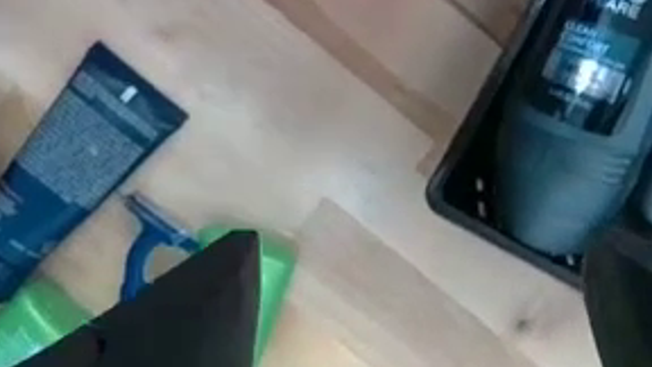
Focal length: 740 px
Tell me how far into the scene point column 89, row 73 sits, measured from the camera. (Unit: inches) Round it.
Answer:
11 in
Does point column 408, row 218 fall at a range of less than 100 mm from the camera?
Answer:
No
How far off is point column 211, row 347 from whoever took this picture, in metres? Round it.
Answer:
0.08 m
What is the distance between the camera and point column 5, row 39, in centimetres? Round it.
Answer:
29 cm
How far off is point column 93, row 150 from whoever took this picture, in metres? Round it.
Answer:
0.28 m
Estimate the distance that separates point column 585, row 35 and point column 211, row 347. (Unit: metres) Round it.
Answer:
0.16 m
